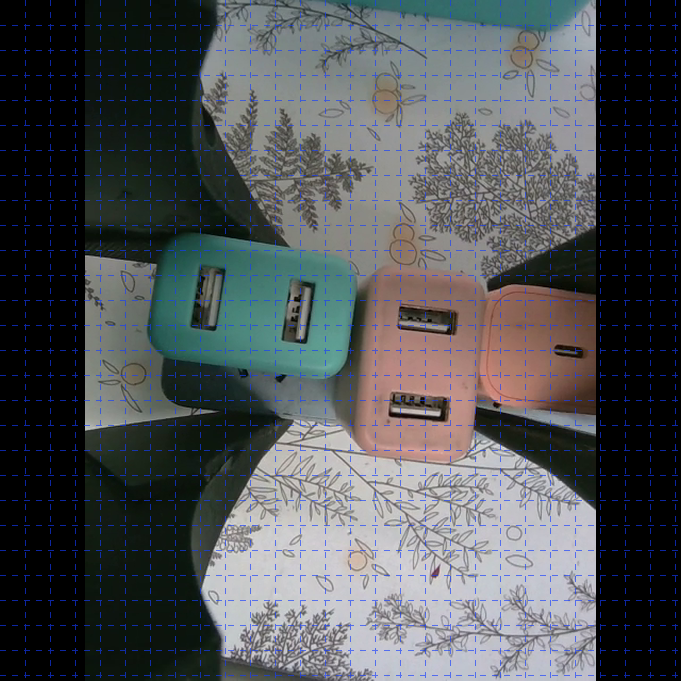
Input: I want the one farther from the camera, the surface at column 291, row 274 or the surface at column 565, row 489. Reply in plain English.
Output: Of the pair the surface at column 291, row 274 and the surface at column 565, row 489, the one farther out is the surface at column 565, row 489.
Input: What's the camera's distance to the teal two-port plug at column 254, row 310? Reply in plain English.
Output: The camera's distance to the teal two-port plug at column 254, row 310 comes out to 82 millimetres.
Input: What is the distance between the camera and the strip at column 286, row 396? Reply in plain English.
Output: The camera is separated from the strip at column 286, row 396 by 121 millimetres.
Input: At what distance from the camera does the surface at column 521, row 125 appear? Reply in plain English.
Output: The camera sees the surface at column 521, row 125 at a depth of 169 millimetres.
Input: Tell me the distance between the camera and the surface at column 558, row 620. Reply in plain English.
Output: The camera sees the surface at column 558, row 620 at a depth of 164 millimetres.
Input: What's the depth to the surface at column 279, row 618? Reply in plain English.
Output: The surface at column 279, row 618 has a depth from the camera of 152 millimetres.
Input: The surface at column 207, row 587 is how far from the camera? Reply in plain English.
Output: The distance between the lens and the surface at column 207, row 587 is 149 millimetres.
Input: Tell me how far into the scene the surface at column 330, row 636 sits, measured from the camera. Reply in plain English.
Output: Relative to the camera, the surface at column 330, row 636 sits at a depth of 154 millimetres.
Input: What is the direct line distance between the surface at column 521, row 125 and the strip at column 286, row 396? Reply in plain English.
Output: Measured in 3D, the distance from the surface at column 521, row 125 to the strip at column 286, row 396 is 145 millimetres.
